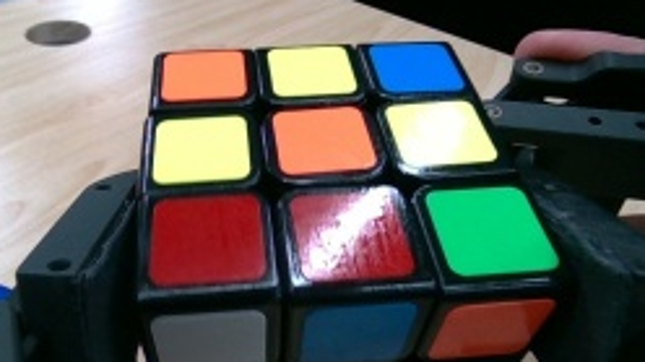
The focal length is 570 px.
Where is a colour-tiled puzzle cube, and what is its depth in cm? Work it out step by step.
Location: (352, 261)
Endpoints: (142, 262), (553, 245)
Size in the image = sqrt((553 - 142)^2 + (262 - 245)^2) = 411 px
True size ≈ 4.9 cm
Distance from the camera = focal length * true size / size in the image = 570 * 4.9 / 411 = 6.8 cm
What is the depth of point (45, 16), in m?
0.463
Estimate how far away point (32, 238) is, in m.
0.262
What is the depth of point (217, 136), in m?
0.081
